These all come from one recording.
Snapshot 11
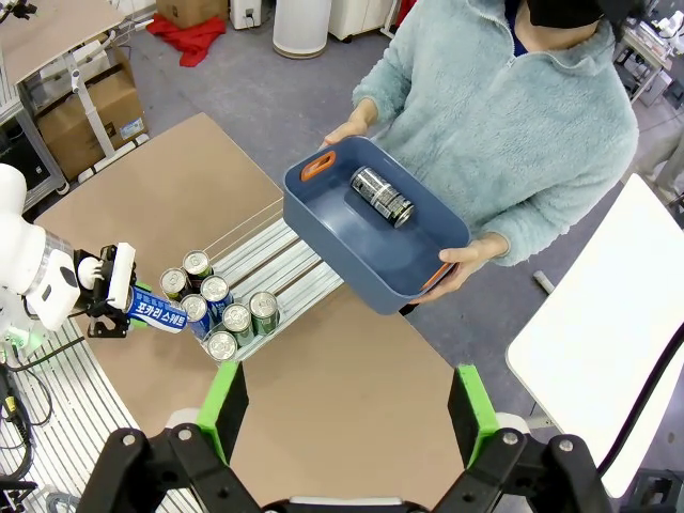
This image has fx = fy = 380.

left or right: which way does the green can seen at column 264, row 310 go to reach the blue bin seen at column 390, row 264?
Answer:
Right.
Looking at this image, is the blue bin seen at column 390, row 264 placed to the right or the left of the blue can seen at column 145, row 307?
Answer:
Right.
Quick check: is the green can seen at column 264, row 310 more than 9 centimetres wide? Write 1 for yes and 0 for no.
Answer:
0
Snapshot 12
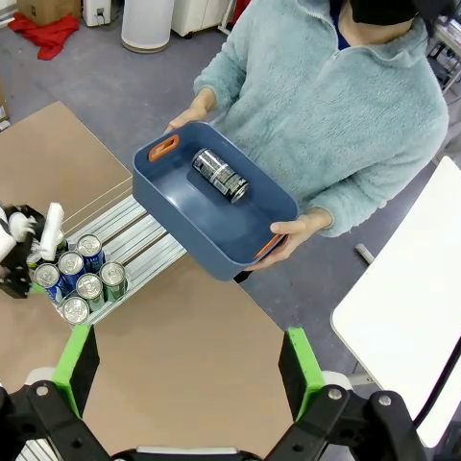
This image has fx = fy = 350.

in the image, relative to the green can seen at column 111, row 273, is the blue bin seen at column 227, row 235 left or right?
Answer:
Right.
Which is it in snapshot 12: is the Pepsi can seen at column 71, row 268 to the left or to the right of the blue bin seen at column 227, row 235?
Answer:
Left.
